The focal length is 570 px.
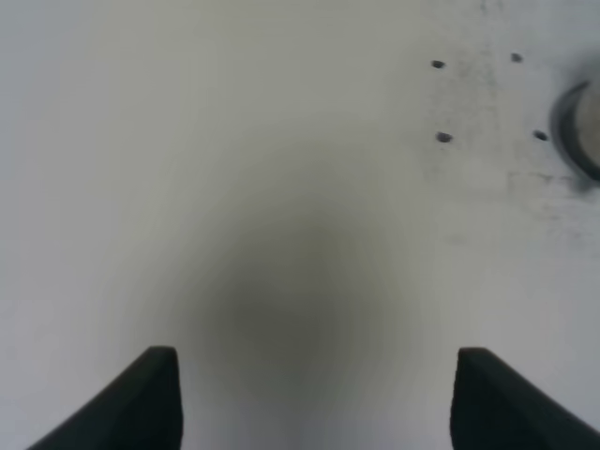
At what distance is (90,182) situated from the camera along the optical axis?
0.37 metres

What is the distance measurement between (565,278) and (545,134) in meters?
0.11

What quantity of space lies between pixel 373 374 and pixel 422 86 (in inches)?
8.33

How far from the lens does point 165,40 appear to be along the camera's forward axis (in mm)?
418

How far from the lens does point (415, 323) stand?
0.34m

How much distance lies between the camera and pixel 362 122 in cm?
40.2

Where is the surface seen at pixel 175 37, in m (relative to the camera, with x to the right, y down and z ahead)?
(-0.090, -0.135, 0.420)

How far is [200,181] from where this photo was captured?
0.37 meters

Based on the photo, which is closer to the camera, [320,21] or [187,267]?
[187,267]

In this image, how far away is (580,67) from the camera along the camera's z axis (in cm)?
43.4

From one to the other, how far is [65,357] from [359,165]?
0.22 meters

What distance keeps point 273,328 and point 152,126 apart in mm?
161

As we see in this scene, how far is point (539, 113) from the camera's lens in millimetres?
415

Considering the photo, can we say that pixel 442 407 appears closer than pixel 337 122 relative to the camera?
Yes

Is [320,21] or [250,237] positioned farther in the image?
[320,21]

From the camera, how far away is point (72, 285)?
0.34 metres

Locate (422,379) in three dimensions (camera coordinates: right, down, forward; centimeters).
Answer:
(7.1, 9.1, 33.2)

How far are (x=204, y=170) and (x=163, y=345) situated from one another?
0.12 meters

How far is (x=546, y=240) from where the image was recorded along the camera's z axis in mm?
376

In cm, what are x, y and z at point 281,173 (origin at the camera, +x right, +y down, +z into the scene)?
(-1.1, -3.2, 38.0)

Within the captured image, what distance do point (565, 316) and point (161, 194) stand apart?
0.26m
